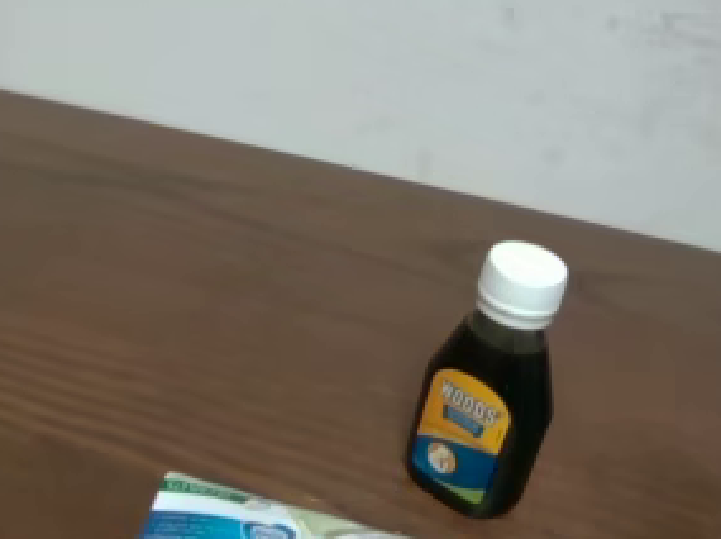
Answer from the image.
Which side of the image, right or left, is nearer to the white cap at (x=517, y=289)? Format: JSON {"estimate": "right"}
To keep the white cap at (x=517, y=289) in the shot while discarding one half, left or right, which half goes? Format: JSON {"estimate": "left"}
